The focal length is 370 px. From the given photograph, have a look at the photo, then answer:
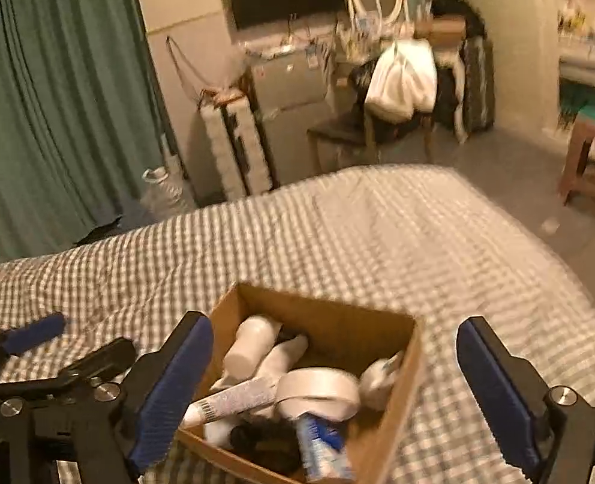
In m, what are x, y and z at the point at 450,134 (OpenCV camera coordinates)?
(1.115, -0.786, 2.465)

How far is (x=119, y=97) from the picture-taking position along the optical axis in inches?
80.58

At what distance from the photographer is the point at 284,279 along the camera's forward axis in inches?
22.07

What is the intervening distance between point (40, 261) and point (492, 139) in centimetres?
258.9

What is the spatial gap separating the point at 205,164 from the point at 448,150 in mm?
1626

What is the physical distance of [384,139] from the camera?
1.447m

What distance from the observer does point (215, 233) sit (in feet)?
2.109

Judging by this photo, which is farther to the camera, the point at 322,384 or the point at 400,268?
the point at 400,268

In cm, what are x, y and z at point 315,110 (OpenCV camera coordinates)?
(9.9, -77.2, 209.1)

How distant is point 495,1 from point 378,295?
8.269 feet

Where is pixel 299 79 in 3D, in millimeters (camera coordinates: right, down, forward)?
(-2, -916, 1959)

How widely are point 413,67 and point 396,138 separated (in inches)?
11.94

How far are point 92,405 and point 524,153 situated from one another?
8.240 feet

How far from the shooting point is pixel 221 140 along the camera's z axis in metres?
1.933

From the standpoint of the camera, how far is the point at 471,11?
2.014 m

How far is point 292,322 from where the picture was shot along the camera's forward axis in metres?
0.422

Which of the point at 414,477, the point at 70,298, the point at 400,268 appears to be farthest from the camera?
the point at 70,298

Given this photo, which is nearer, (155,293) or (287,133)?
(155,293)

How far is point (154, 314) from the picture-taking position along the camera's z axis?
52.8cm

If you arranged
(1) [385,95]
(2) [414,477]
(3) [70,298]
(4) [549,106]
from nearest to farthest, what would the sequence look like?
(2) [414,477]
(3) [70,298]
(1) [385,95]
(4) [549,106]

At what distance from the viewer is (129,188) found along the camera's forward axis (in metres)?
2.356

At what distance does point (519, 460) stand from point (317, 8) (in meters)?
2.482

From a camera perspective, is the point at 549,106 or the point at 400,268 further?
the point at 549,106
